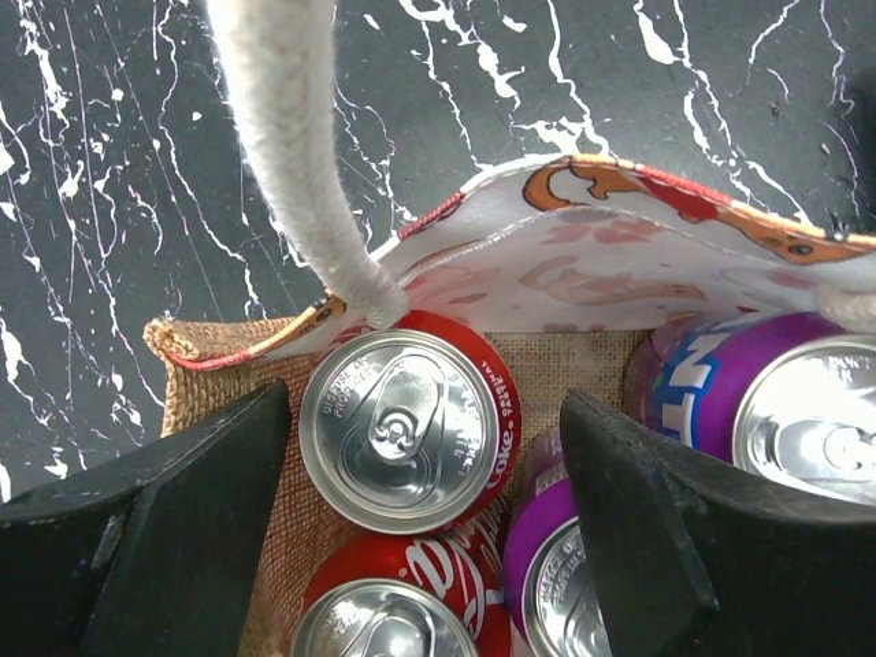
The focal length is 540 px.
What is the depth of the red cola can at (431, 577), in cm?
15.6
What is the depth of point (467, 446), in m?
0.14
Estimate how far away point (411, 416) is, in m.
0.14
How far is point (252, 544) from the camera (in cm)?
12.2
